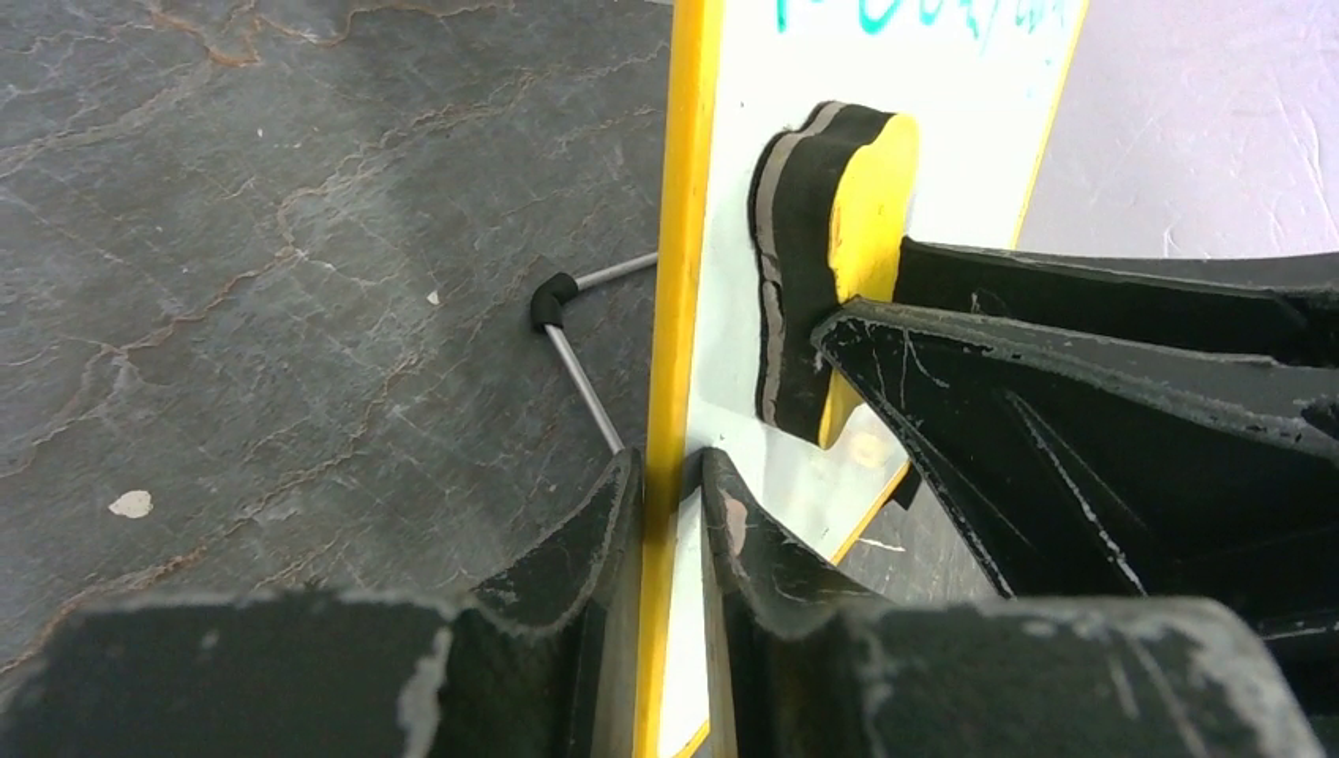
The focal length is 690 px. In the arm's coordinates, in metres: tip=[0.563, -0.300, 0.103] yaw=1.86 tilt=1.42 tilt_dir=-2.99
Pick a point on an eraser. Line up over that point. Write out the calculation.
Eraser: pixel (837, 237)
Spot straight below the gripper: (483, 543)
Gap right in the image ≈ -0.007 m, ignoring height (the point only appears right of the landing spot because of the viewpoint)
Gap up in the image ≈ 0.027 m
Image right, in the arm's axes = (cos(yaw), sin(yaw)) = (cos(1.86), sin(1.86)) = (-0.285, 0.958)
Image up, in the arm's axes = (-sin(yaw), cos(yaw)) = (-0.958, -0.285)
Move = gap right × image right + gap up × image up = -0.007 × (-0.285, 0.958) + 0.027 × (-0.958, -0.285) = (-0.024, -0.014) m
Goal = tip + move = (0.563, -0.300) + (-0.024, -0.014) = (0.539, -0.314) m
Length of the move = √((-0.024)² + (-0.014)²) = 0.028 m
Already lined up (within 0.02 m)? 0.028 ≥ 0.02, so no
